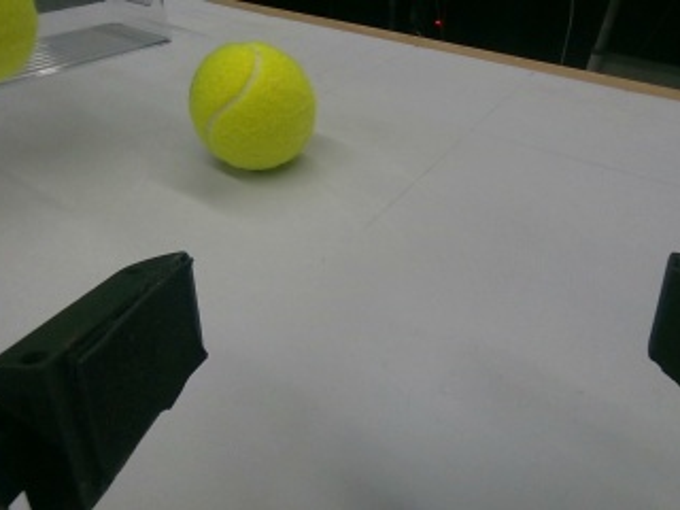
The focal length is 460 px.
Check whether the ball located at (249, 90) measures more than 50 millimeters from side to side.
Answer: yes
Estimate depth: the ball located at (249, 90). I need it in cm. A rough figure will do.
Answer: 22
